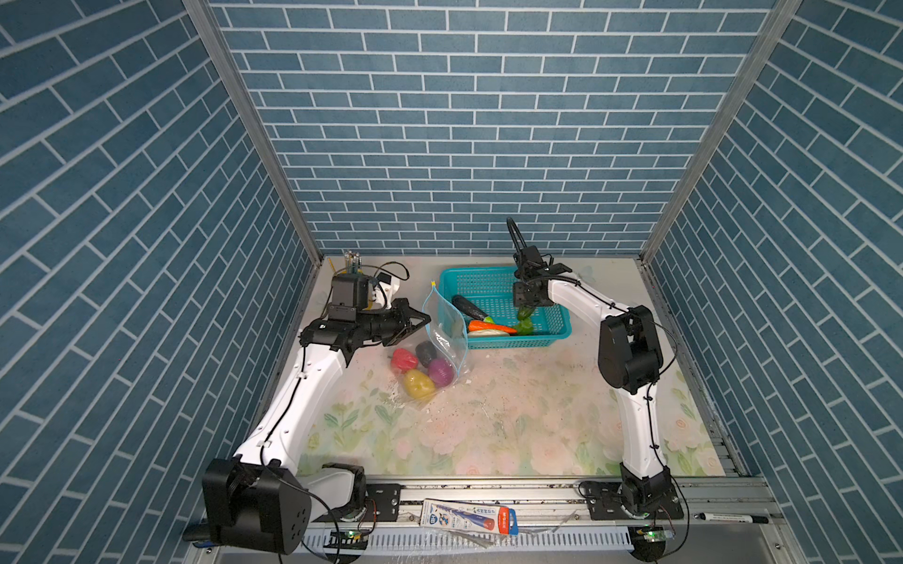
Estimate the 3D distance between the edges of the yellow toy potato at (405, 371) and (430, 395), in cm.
8.7
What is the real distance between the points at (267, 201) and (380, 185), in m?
0.32
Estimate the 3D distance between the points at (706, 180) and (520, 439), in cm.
87.5
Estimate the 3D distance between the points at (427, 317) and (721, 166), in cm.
86.7
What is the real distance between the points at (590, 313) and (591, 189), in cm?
56.2
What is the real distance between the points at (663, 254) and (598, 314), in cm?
73.6
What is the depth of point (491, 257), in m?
1.24
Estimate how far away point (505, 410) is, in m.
0.89
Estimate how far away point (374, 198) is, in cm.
108.7
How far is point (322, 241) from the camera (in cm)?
122.7
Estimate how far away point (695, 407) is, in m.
0.90
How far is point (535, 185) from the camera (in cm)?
104.7
